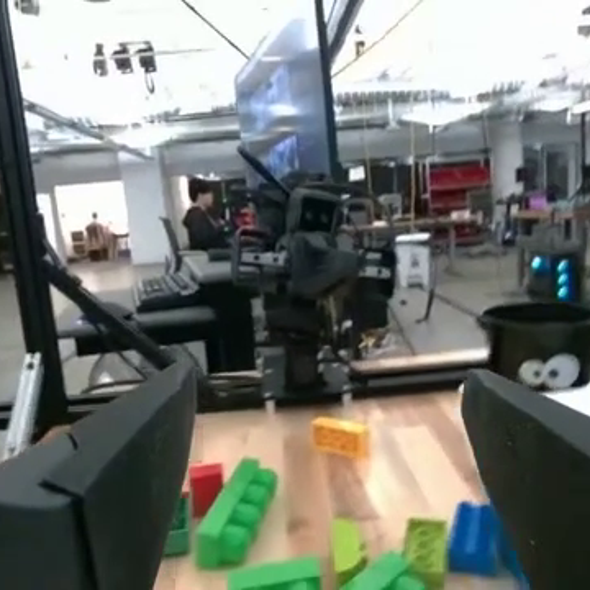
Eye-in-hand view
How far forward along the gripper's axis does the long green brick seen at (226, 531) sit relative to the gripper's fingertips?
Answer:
0.238 meters.
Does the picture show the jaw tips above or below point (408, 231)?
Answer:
Below.
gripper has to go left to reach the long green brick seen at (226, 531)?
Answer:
Yes.
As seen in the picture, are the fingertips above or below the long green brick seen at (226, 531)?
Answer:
Above.
